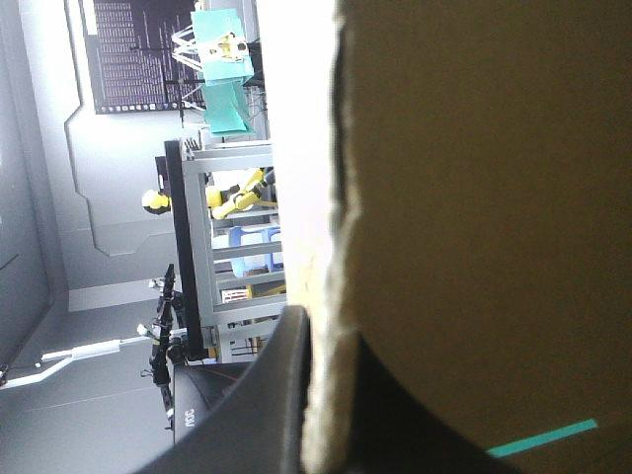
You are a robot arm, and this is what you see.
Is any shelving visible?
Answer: Yes, on the left.
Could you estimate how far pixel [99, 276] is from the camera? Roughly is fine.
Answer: Close to 16 feet.
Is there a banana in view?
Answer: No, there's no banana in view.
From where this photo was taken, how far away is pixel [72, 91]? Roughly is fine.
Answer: I'd say 14 feet.
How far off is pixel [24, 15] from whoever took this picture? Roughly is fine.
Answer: Roughly 14 feet from the viewpoint.
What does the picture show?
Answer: A brown surface with a pale, blurry edge fills the right side up close, with dark gripper parts at the bottom and a sideways-looking room with a metal shelf of yellow and blue items on the left.
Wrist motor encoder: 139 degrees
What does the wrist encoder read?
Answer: The wrist encoder reads 139 degrees.
